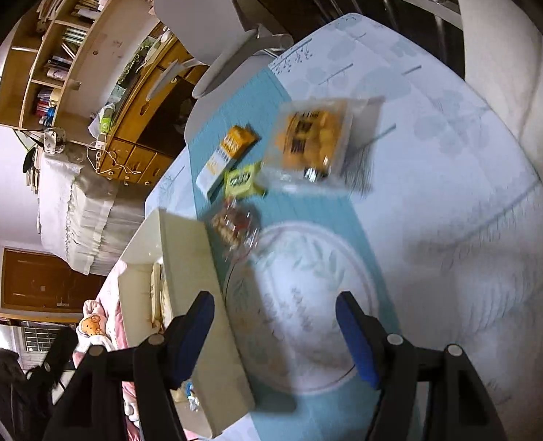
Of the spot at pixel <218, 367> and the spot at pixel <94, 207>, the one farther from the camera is the spot at pixel <94, 207>.
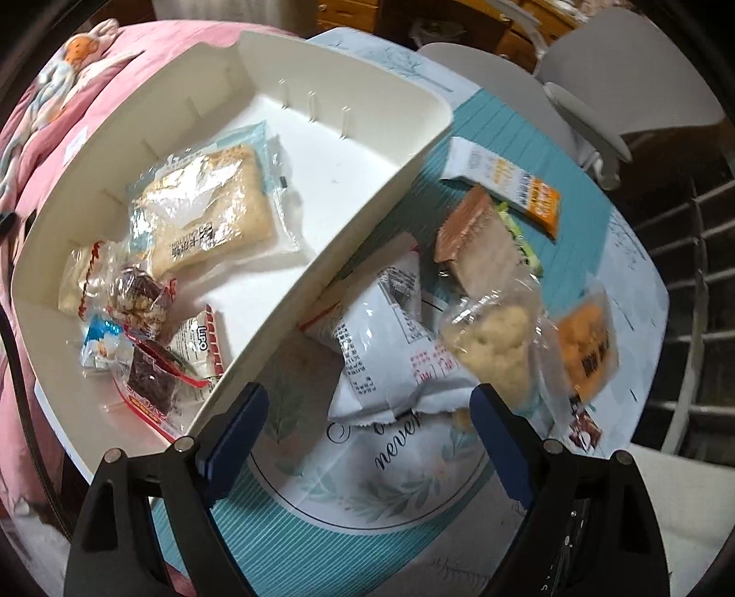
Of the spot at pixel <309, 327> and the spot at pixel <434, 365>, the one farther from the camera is the spot at pixel <309, 327>.
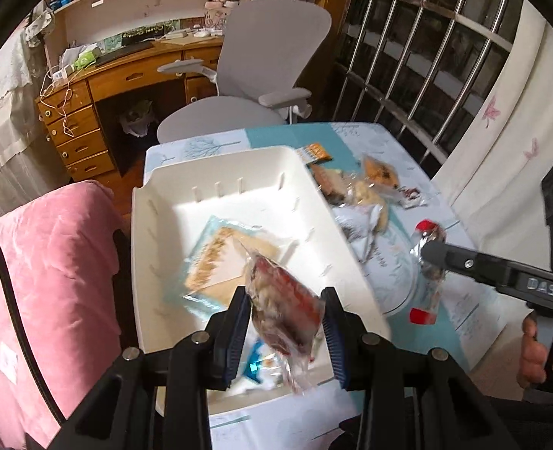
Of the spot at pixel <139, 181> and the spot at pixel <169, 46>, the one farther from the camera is the spot at pixel <139, 181>.
